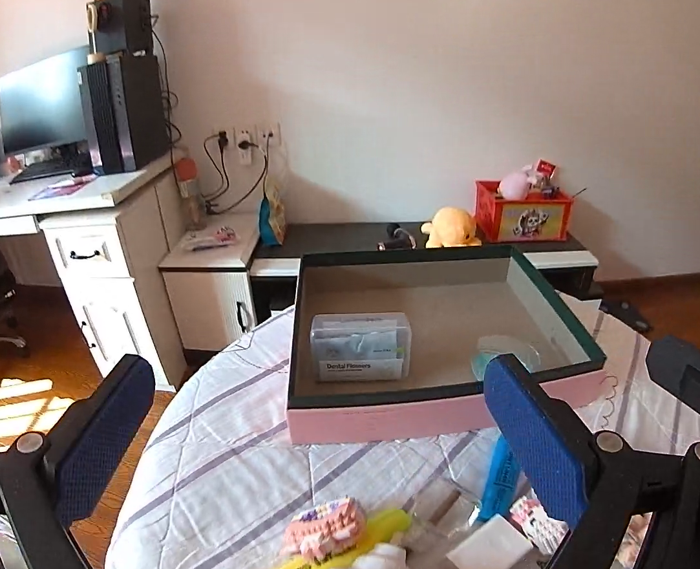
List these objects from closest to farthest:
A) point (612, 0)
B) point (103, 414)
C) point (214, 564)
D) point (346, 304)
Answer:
1. point (103, 414)
2. point (214, 564)
3. point (346, 304)
4. point (612, 0)

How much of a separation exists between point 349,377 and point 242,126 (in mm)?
1213

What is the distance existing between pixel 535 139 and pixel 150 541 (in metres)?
1.61

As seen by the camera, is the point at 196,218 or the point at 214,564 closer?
the point at 214,564

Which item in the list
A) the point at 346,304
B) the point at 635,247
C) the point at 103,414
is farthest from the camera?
the point at 635,247

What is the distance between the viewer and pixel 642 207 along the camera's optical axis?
149.5 centimetres

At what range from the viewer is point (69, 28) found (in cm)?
105.2

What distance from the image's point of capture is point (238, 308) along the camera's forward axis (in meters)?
1.24

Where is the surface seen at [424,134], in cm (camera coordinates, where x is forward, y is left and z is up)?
(134.7, -27.6, 53.4)

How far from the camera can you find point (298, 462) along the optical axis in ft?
0.97

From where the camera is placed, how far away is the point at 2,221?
88.9 centimetres

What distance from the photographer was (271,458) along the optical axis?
0.30 meters

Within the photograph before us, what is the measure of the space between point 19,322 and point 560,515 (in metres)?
2.25

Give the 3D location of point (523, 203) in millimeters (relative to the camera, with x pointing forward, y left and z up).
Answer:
(1259, -600, 264)

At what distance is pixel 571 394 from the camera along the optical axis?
1.023 ft

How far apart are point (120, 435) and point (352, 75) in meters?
1.38

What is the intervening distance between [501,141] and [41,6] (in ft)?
6.59

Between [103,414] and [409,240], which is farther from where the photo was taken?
[409,240]

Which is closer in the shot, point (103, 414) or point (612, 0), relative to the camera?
point (103, 414)

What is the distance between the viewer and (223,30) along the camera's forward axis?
44.66 inches

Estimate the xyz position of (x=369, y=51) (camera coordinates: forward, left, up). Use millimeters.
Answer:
(1197, -80, 792)

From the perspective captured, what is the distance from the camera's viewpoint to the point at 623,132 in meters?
1.33

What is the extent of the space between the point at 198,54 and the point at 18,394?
1509mm
